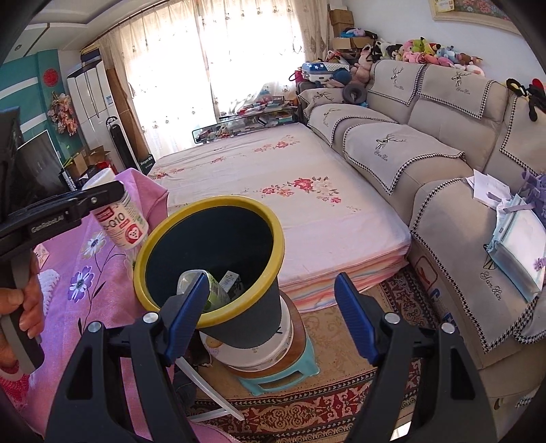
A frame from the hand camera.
Q1. Checking: how far is the surface at 281,155 from the surface at 137,111 in m?
A1. ~2.133 m

Q2. Please report how much more distance separates the camera from the surface at 188,139 than from the surface at 333,250. Answer in m.
A2. Depth difference is 1.684 m.

Q3. In this picture, how far from the camera is the surface at 305,269 in m?
A3. Close to 0.773 m.

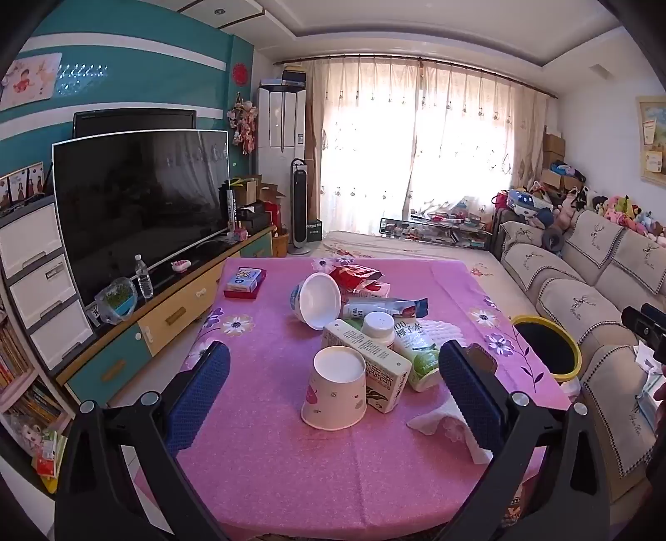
Q4. Checking: how far is the surface at 533,381 from the surface at 233,335 in m?
A4. ~0.505 m

Q5. In this picture, how far from the camera is the surface at 456,223 in m?
A5. Close to 2.534 m.

